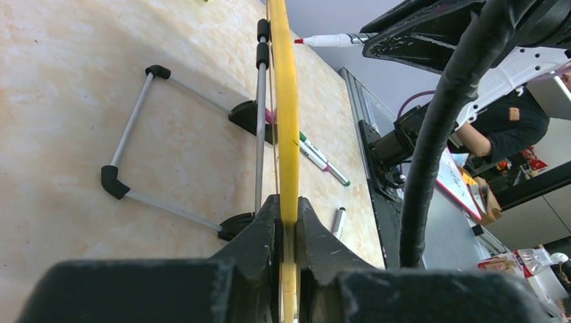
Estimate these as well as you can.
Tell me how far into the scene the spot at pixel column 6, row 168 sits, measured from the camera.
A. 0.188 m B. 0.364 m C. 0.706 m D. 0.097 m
A.
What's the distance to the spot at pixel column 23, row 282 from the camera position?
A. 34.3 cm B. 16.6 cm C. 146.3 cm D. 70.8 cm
B.
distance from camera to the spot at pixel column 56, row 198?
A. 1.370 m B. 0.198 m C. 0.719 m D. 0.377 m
B.
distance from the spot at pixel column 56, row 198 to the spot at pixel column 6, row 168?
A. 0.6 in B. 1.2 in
B.
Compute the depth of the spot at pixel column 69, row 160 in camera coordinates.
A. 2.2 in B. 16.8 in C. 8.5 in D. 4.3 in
C.
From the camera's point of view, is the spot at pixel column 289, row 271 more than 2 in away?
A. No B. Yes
B.
